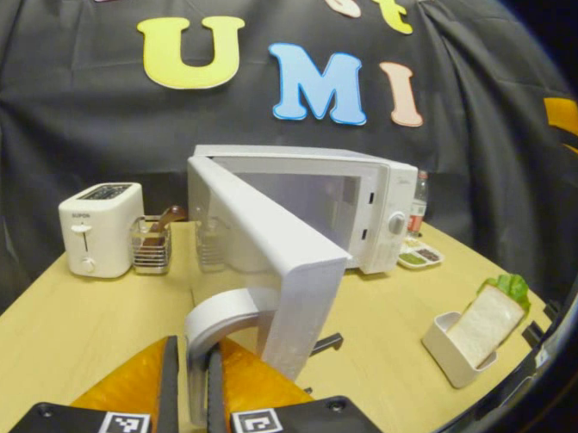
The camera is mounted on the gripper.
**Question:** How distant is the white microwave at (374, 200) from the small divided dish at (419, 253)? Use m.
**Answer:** 0.31 m.

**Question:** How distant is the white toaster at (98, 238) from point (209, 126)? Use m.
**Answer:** 0.52 m.

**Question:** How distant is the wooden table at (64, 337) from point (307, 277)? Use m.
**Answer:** 0.41 m.

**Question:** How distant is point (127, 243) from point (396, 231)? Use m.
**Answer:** 0.57 m.

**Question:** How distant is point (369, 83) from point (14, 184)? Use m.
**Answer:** 1.35 m.

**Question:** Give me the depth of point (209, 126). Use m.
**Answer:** 0.78 m.

